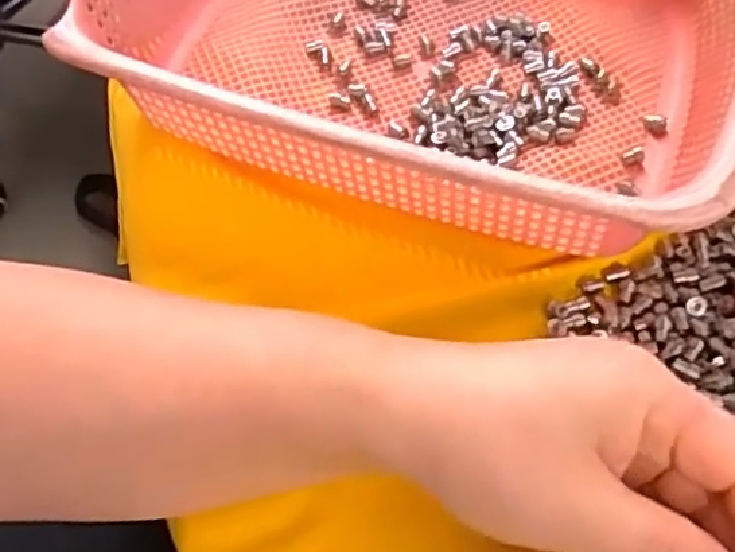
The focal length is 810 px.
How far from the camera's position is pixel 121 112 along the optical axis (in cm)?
38.2

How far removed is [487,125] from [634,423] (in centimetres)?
18.5

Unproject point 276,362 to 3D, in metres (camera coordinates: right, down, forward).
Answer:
(-0.027, 0.026, 0.253)

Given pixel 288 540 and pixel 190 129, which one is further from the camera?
pixel 190 129

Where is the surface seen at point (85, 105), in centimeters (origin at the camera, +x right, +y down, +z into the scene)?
(-50.6, -30.8, 145.0)

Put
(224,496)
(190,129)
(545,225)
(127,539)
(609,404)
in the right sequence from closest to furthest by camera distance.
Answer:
(609,404) → (224,496) → (545,225) → (190,129) → (127,539)

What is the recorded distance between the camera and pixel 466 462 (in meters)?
0.232

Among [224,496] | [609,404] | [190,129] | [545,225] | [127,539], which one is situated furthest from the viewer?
[127,539]

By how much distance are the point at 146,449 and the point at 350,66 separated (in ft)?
0.716

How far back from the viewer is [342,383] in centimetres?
24.3

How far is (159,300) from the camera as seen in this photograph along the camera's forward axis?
11.10 inches

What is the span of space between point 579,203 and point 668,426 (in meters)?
0.081

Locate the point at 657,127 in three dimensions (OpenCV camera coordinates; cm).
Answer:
(13.5, -6.9, 36.4)

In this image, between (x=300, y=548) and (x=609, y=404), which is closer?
(x=609, y=404)

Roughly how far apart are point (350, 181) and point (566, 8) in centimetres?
17.0

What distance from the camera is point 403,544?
288 millimetres

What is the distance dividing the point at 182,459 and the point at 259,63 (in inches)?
8.44

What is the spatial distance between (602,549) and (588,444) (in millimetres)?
28

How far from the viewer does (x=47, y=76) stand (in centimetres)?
141.0

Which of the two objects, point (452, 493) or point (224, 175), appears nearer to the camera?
point (452, 493)

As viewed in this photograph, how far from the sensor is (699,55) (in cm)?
37.6

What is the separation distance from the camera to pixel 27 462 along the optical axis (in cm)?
27.1

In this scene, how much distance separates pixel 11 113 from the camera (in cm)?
142.2
